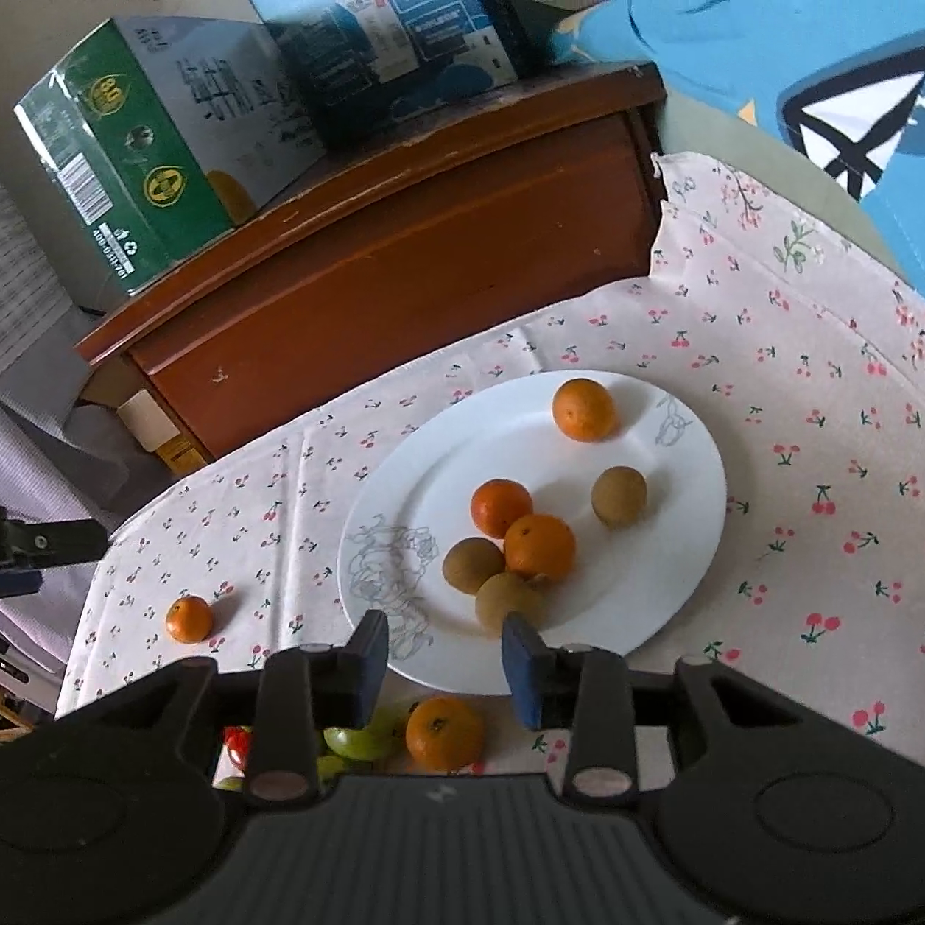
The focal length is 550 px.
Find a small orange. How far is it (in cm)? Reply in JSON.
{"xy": [502, 500], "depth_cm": 26.0}
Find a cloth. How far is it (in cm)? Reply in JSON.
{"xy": [870, 583], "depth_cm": 17.3}
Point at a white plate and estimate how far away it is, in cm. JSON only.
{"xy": [632, 577], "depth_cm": 22.6}
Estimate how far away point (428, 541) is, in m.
0.30
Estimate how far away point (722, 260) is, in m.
0.30
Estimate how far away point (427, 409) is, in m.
0.39
